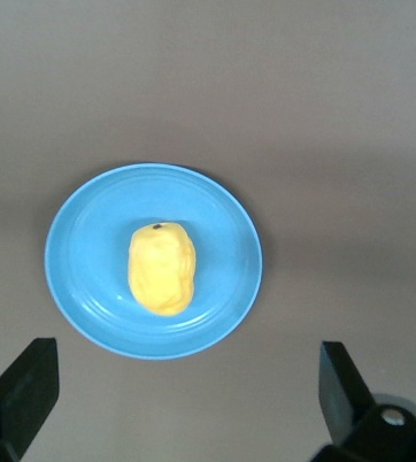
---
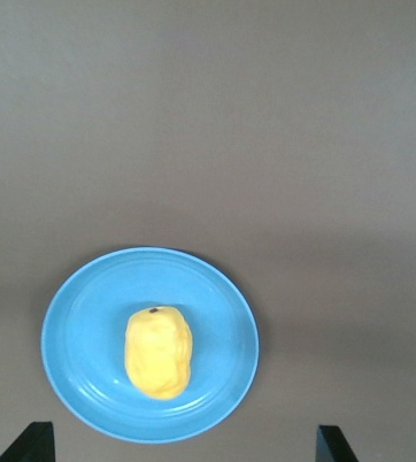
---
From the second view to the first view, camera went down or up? down
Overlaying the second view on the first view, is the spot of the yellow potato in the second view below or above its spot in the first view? below
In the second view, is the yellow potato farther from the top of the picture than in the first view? yes
